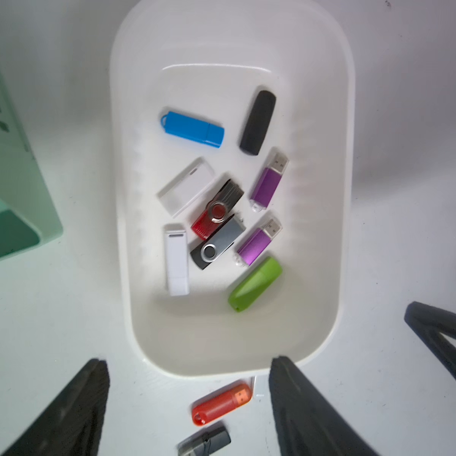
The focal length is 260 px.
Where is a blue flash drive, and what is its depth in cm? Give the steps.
Position in the image: (193, 128)
Edges: (160, 118), (223, 139)
Apparent span = sqrt((223 - 160)**2 + (139 - 118)**2) = 66 px
Real span ~ 5.6 cm
Depth = focal length * real span / apparent span = 260 * 5.6 / 66 = 22.1 cm
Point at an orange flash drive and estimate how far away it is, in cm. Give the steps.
Position in the image: (220, 403)
Edges: (192, 419), (251, 390)
Apparent span = sqrt((251 - 192)**2 + (419 - 390)**2) = 66 px
Real span ~ 6.5 cm
Depth = focal length * real span / apparent span = 260 * 6.5 / 66 = 25.6 cm
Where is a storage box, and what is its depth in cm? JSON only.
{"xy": [347, 158], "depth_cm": 18.4}
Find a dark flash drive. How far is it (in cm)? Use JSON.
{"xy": [205, 440], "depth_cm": 25.9}
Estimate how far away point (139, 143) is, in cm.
22.4
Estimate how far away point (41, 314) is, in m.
0.23
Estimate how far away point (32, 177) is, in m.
0.20
